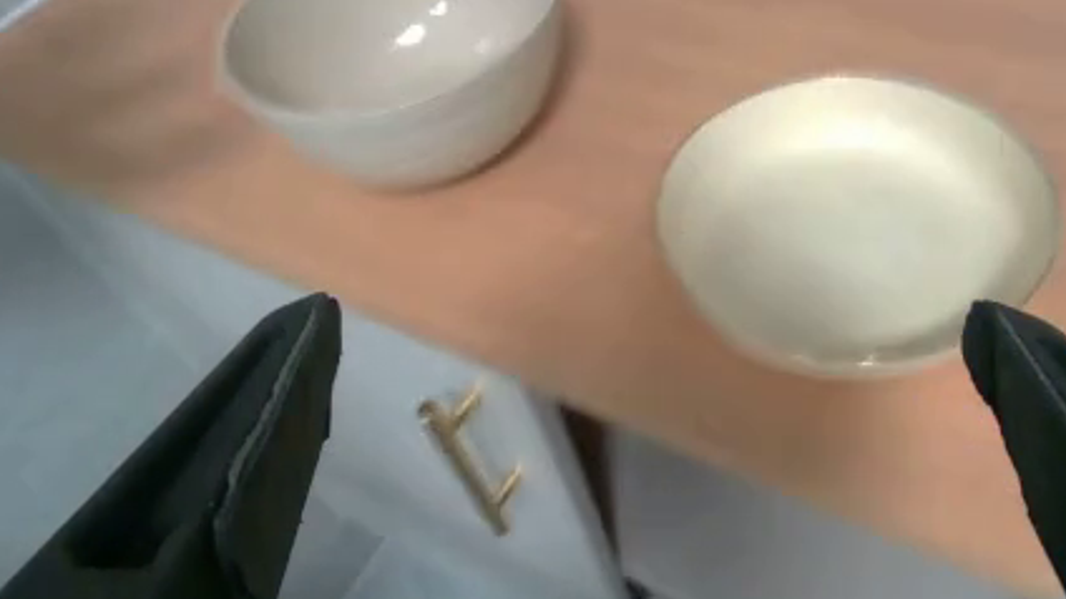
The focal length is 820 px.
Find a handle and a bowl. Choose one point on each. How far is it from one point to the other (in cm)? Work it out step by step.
Handle: pixel (441, 419), depth ≈ 40.7 cm
Bowl: pixel (390, 41), depth ≈ 41.5 cm
Gap in the image plane ≈ 19.4 cm
Depth gap = 41.5 - 40.7 = 0.8 cm
Distance = sqrt(gap in the image plane^2 + depth gap^2) = sqrt(19.4^2 + 0.8^2) = 19.4 cm
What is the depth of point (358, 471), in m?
0.744
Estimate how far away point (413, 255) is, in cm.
34.0
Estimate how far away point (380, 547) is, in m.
1.120
